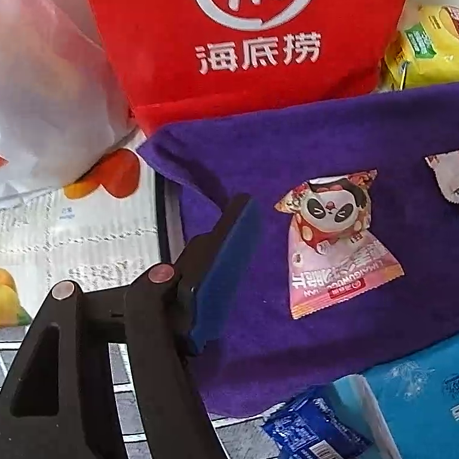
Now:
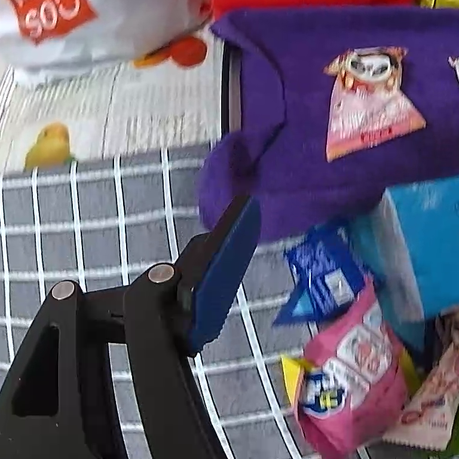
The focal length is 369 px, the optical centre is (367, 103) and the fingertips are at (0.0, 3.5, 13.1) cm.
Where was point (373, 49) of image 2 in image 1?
[333, 180]
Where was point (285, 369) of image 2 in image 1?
out of view
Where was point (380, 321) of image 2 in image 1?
out of view
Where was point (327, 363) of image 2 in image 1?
out of view
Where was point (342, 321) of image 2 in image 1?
out of view
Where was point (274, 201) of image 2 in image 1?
[235, 393]
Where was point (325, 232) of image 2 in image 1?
[302, 405]
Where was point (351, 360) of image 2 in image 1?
out of view
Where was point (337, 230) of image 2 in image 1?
[314, 401]
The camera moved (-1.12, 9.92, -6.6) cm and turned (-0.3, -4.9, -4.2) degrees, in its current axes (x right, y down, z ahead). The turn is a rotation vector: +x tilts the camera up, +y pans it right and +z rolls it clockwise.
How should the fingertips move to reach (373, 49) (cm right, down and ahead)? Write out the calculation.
Match in image 1: (333, 180)
Lens distortion: small
With the camera's turn undone = (333, 180) rotated by (0.3, 4.9, 4.2) degrees = (359, 176)
Parallax in y = 176 − 49 = 127 px
Pixels from centre = 176 − 103 = 73 px
Depth = (focal length × move down − pixels from centre × move ahead) / parallax = (369 × 9.92 − 73 × (-6.6)) / 127 = (3660.48 − (-481.8)) / 127 = 4142.28 / 127 = 32.6 cm
Right of the camera = (x − centre x) × depth / focal length = (373 − 367) × 32.6 / 369 = 0.5 cm
Down from the camera = (y − centre y) × depth / focal length = (49 − 103) × 32.6 / 369 = -4.8 cm
From the fingertips = (right, down, depth) − fingertips = (0.5, -4.8, 32.6) − (0.0, 3.5, 13.1) = (0.5, -8.3, 19.5) cm
Between the fingers? no
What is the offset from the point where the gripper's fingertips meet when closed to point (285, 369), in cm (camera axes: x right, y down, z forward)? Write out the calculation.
Match in image 1: out of view, so can't triangulate
Depth by eye ≈ 14.4 cm
Right of the camera ≈ -4.0 cm
Down from the camera ≈ 13.1 cm
From the fingertips = (right, down, depth) − fingertips = (-4.0, 13.1, 14.4) − (0.0, 3.5, 13.1) = (-4.0, 9.6, 1.3) cm
Between the fingers? no
